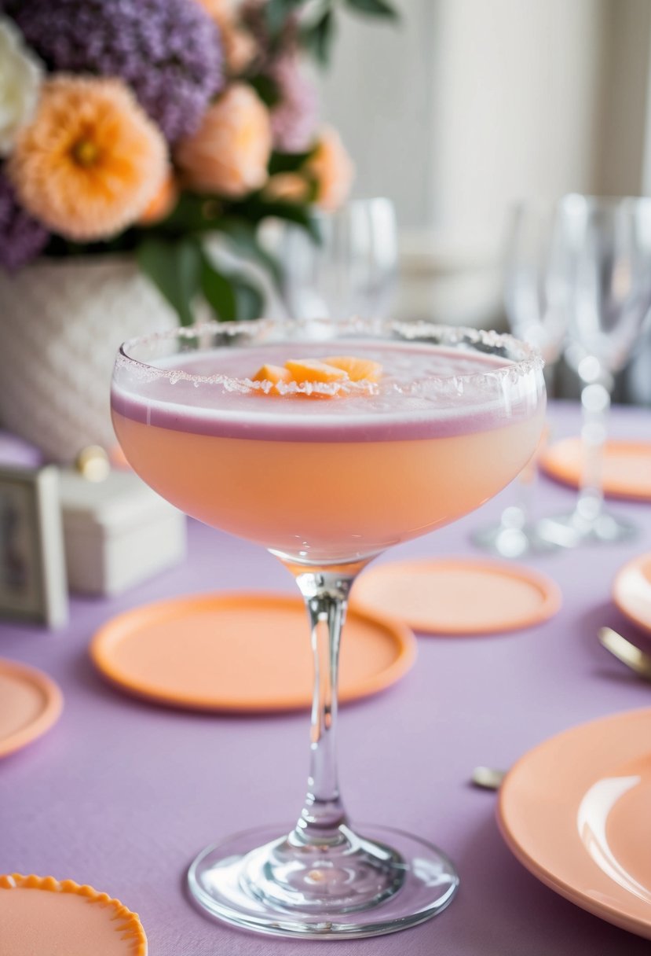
From the image, estimate how long the orange peel garnish at pixel <319, 373> really is.
Best guess, 3.3 cm.
What's the real length of the stemware at pixel <327, 534>, longest dimension?
Estimated 15.7 cm.
Is the width of the stemware at pixel <327, 534> above 20 cm? (Y/N)
N
Depth of the orange peel garnish at pixel <319, 373> from the viewer?
The orange peel garnish at pixel <319, 373> sits about 45.7 cm away.
Tell which of the glass foot at pixel <323, 884> and the peach coaster at pixel <243, 653> is physically bigger.
The bigger one is the peach coaster.
Can you tell how far the peach coaster at pixel <243, 653> is from the camera?
Looks like 60.7 cm.
